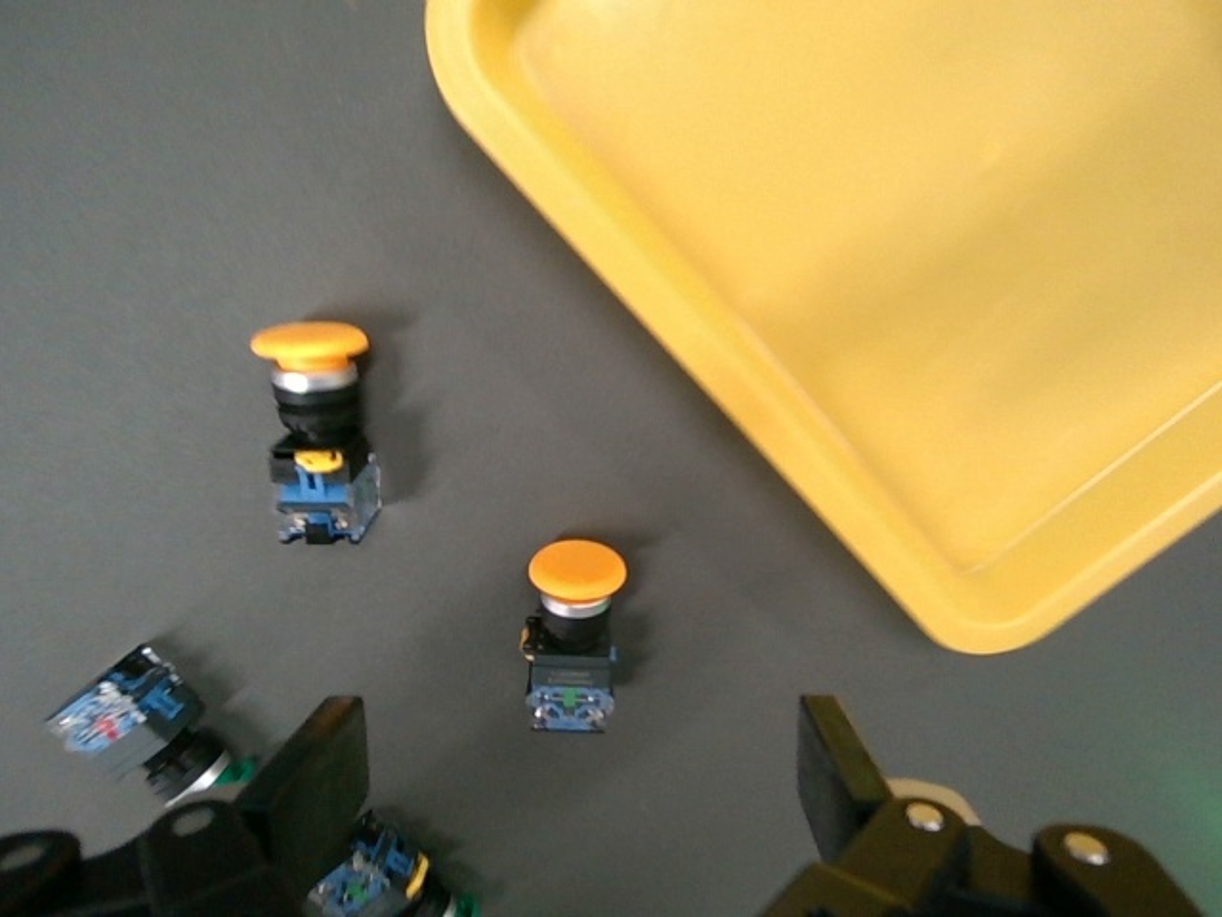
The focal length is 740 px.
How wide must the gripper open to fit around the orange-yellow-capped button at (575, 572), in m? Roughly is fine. about 0.04 metres
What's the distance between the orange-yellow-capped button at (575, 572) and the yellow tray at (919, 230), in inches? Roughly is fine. about 7 inches
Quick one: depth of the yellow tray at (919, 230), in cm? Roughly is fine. about 28 centimetres
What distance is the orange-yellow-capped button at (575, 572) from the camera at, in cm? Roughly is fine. about 30 centimetres
